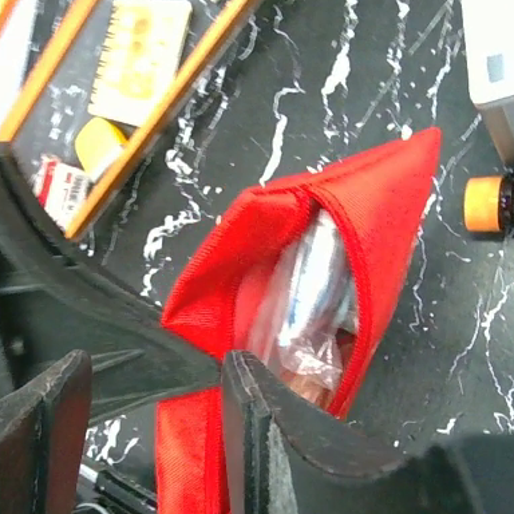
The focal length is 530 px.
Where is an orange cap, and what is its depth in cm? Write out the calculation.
Position in the image: (482, 189)
Endpoints: (481, 232), (483, 177)
Size in pixels = √((483 - 481)² + (232 - 177)²) = 55 px
Real size ≈ 2.9 cm
Distance = focal length · real size / size in pixels = 530 · 2.9 / 55 = 27.9 cm
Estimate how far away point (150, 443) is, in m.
0.442
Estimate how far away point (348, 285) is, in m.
0.194
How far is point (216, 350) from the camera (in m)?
0.208
